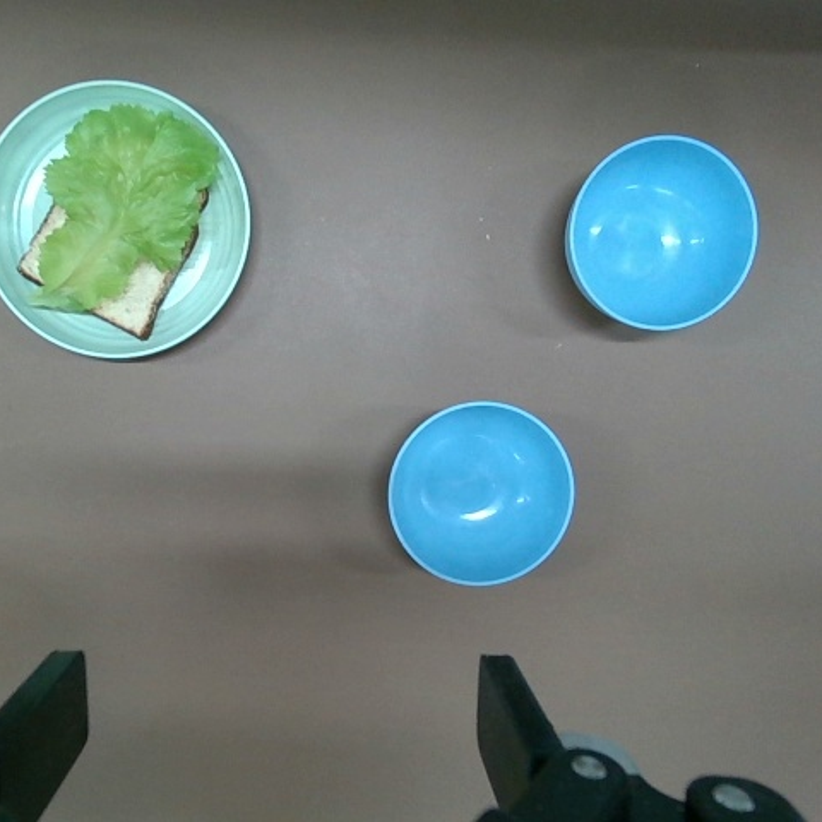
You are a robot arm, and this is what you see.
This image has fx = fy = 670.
Question: I'd like to know the width of the brighter blue bowl at (661, 232). No need to be exact.
Answer: Around 13 cm

Question: If I'm looking through this camera, how far away is the brighter blue bowl at (661, 232)? No need to be exact.
Answer: Around 50 cm

